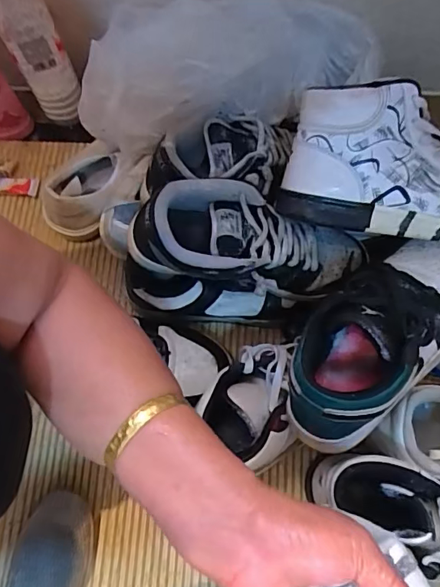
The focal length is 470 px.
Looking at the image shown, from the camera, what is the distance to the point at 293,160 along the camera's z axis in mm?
467

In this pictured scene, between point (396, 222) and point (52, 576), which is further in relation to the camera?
point (52, 576)

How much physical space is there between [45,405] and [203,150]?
1.195ft

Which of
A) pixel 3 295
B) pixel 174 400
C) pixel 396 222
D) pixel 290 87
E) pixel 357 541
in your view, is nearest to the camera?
pixel 357 541

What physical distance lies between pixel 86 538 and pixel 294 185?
1.431 feet

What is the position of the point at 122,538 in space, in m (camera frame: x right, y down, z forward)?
(-0.109, 0.275, 0.521)

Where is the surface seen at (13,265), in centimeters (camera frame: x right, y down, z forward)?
(-12.7, -1.6, 29.3)

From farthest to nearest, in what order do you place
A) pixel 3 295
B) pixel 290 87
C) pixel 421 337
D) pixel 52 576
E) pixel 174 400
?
pixel 290 87, pixel 52 576, pixel 421 337, pixel 174 400, pixel 3 295

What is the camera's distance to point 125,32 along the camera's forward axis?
1.938 feet

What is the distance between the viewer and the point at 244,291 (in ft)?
1.749

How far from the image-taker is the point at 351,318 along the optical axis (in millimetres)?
393

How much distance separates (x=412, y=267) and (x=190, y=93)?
31.5cm

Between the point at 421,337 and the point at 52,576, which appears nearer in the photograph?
the point at 421,337

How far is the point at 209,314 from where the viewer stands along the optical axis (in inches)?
21.34

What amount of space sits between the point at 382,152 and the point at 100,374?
0.318 meters

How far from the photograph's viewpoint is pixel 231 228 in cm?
47.2

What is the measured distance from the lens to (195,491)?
0.922 ft

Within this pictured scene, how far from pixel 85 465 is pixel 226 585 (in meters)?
0.338

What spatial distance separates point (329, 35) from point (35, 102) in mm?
455

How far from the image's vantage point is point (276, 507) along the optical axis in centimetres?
27.2

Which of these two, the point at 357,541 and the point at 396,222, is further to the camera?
the point at 396,222

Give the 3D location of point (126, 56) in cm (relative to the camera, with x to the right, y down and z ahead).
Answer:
(-11.0, -28.0, 57.1)

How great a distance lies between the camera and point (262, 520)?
0.265m
